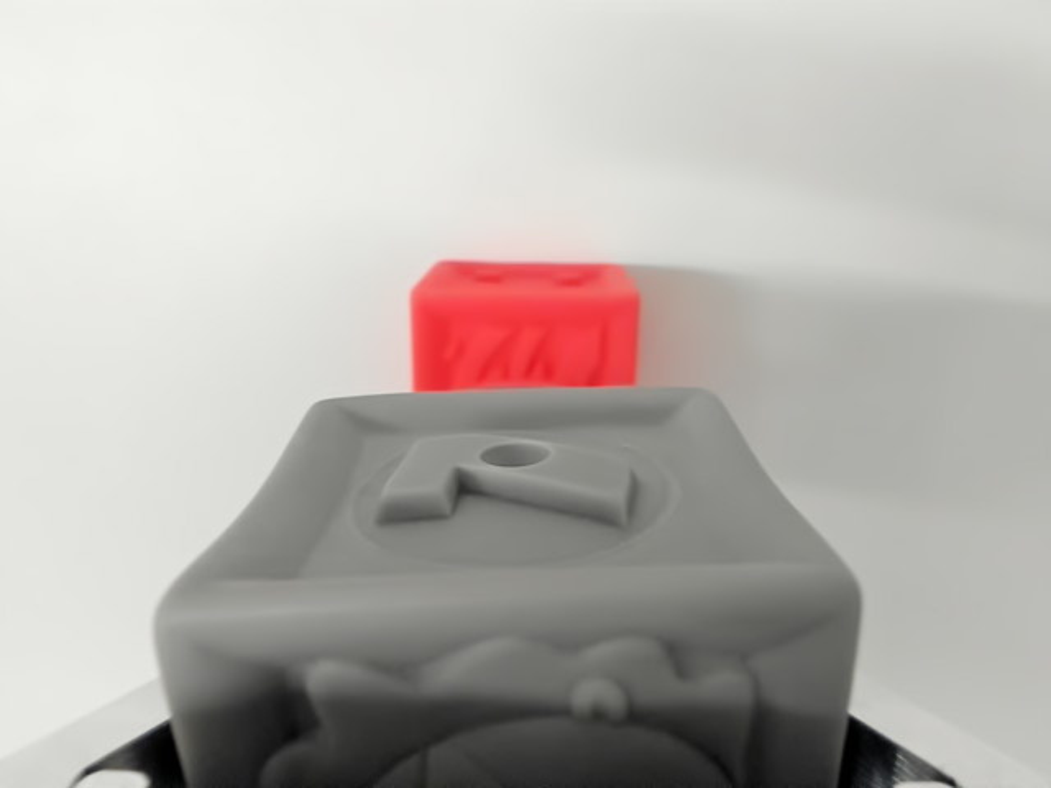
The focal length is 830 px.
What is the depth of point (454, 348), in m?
0.197
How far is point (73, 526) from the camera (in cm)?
26.5
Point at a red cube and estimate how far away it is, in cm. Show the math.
Location: (495, 324)
Endpoints: (413, 325), (636, 325)
Apparent span = 636 - 413 = 223 px
Actual span ~ 5.3 cm
Distance = focal length * actual span / apparent span = 830 * 5.3 / 223 = 19.7 cm
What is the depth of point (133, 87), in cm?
22.6
